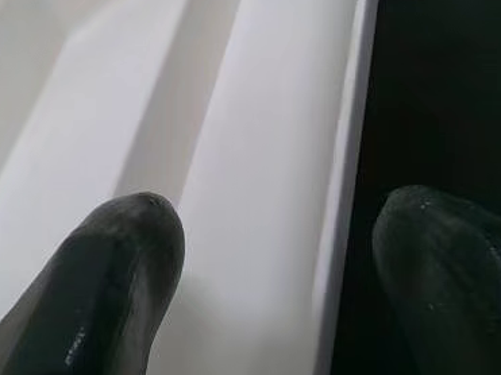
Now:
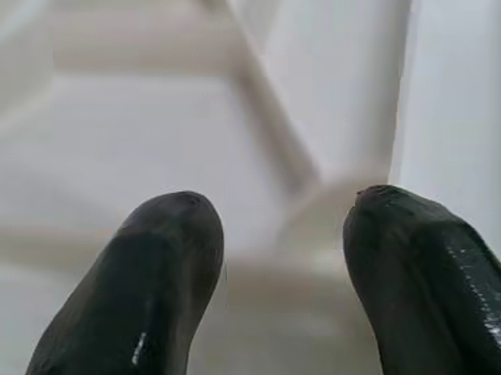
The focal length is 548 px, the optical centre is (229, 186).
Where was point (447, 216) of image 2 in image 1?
on the gripper
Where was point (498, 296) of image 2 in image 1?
on the gripper
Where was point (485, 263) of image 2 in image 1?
on the gripper
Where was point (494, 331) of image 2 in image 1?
on the gripper
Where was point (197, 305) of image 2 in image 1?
on the gripper
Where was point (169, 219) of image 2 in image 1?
on the gripper
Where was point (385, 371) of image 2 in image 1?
on the gripper
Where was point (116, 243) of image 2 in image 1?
on the gripper
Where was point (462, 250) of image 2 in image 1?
on the gripper
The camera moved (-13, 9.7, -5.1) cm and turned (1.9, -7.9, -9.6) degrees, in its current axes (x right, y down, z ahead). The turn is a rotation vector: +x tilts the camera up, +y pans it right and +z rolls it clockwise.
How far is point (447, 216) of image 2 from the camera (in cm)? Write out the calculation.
In image 1: it moves with the camera, so can't triangulate
Depth ≈ 7.5 cm
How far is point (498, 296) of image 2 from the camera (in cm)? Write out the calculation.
In image 1: it moves with the camera, so can't triangulate
Depth ≈ 6.3 cm
